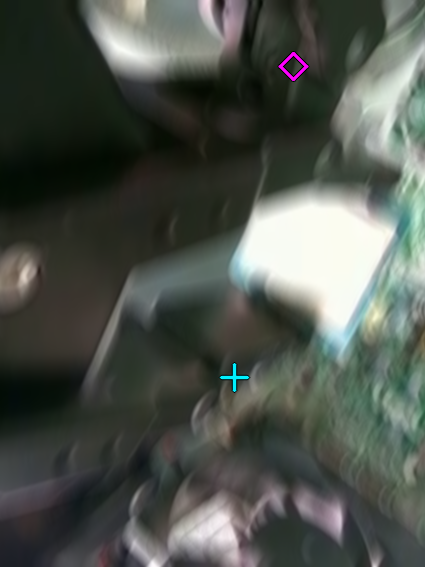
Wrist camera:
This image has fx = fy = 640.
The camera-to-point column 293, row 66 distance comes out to four inches.
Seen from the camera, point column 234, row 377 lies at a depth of five inches.
